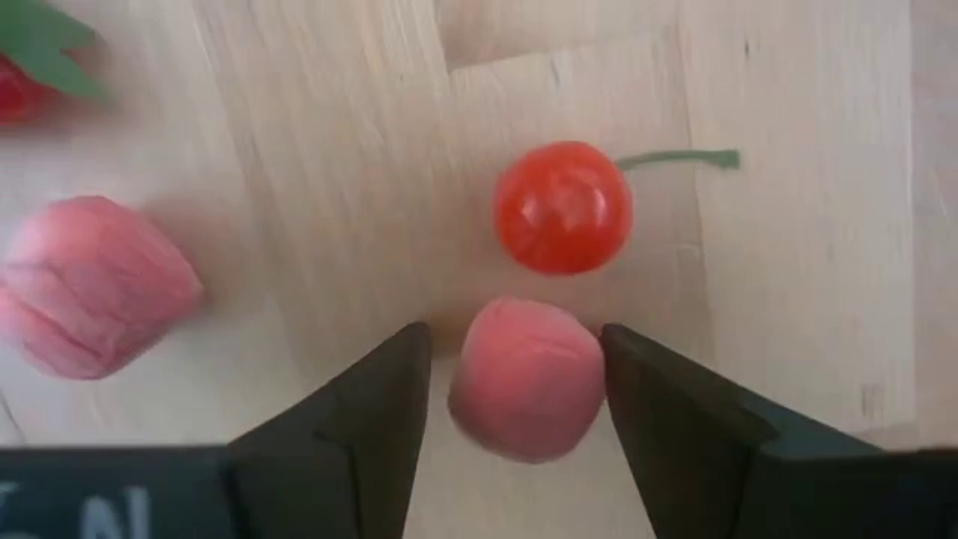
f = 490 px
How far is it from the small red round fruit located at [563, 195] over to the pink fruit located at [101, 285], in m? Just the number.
0.082
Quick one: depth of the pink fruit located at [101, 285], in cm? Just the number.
8.3
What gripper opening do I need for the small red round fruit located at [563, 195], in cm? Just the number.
2.4
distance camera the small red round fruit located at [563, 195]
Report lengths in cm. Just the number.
8.5
